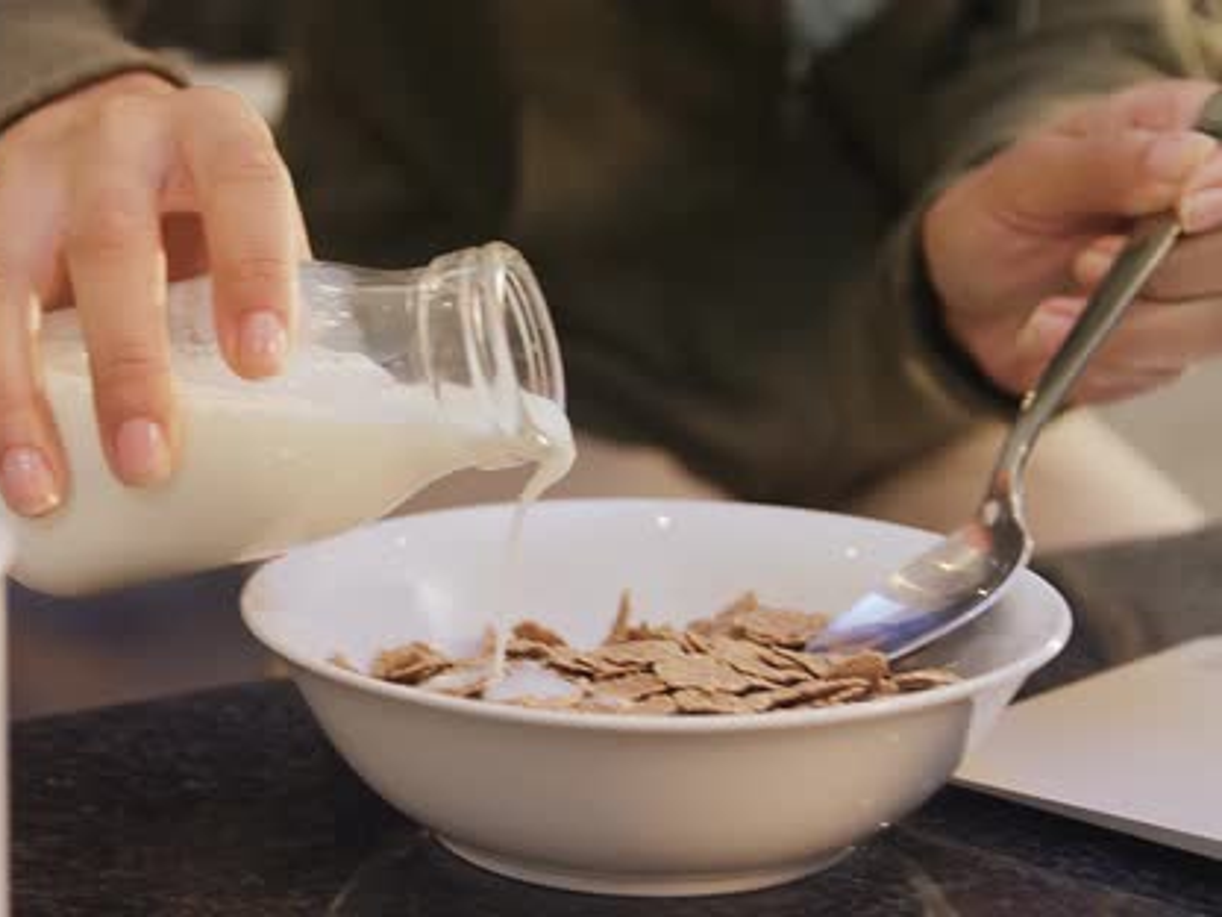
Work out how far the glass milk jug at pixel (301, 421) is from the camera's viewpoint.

Approximately 77.4 cm.

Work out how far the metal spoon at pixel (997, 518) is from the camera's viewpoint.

Approximately 87.3 cm.

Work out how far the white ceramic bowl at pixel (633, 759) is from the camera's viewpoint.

Approximately 72.5 cm.

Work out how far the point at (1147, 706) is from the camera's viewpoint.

Approximately 86.5 cm.

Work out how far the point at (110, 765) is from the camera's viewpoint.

Approximately 83.8 cm.

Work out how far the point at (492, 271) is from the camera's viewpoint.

Approximately 75.9 cm.

